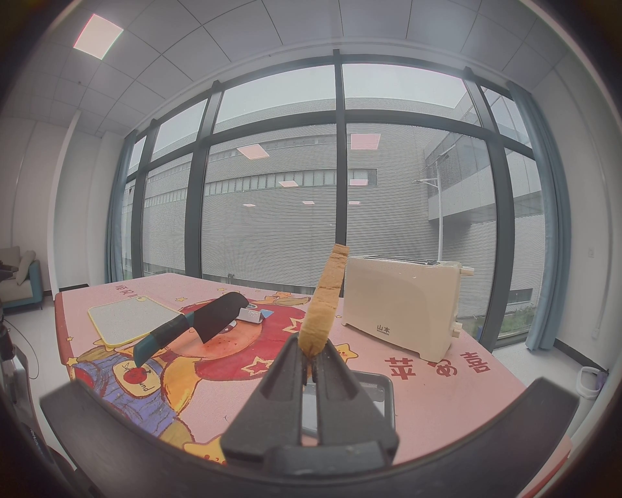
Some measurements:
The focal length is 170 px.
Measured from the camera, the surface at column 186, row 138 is 159.0 centimetres away.
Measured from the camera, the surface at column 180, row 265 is 165.9 centimetres away.
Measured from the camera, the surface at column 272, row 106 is 134.7 centimetres away.
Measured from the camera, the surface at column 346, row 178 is 114.3 centimetres away.
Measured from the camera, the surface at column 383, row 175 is 116.9 centimetres away.
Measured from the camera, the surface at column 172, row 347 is 21.7 centimetres away.
